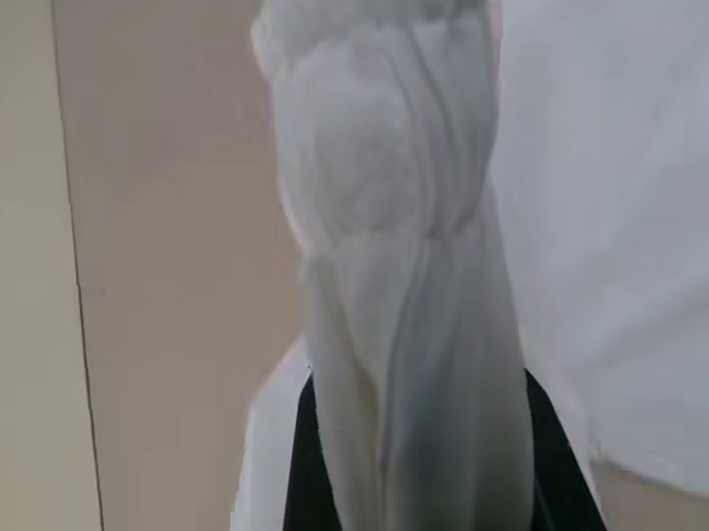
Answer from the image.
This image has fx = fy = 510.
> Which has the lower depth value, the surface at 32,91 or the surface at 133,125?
surface at 133,125
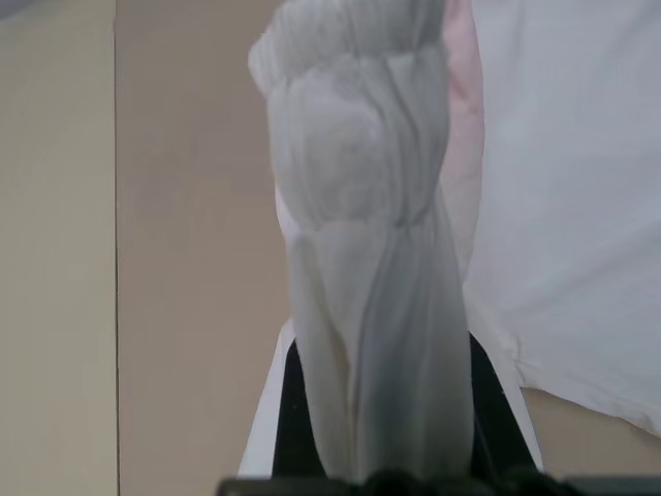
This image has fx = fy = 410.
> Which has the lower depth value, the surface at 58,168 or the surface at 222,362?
surface at 222,362
